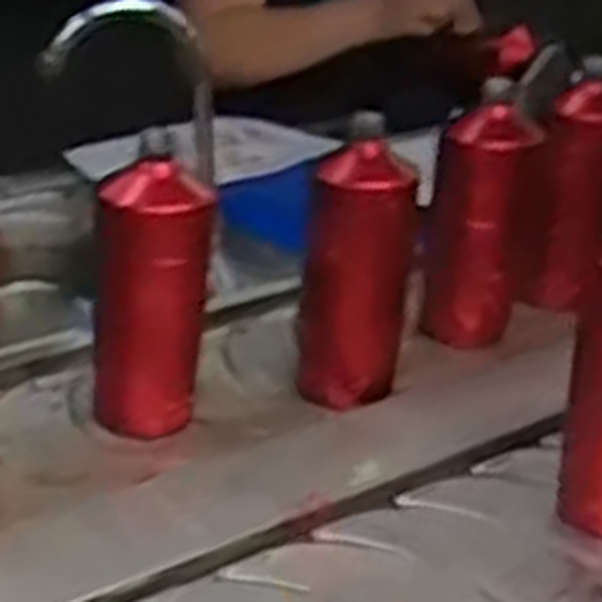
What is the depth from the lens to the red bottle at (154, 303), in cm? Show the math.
Edges: (158, 130), (152, 438)
True size across the line of sight ≈ 20.6 cm
Size in the image = √((158 − 152)² + (438 − 130)²) = 308 px
Focal length ≈ 1370 px
Distance = focal length × true size ÷ size in the image = 1370 × 20.6 ÷ 308 = 91.6 cm
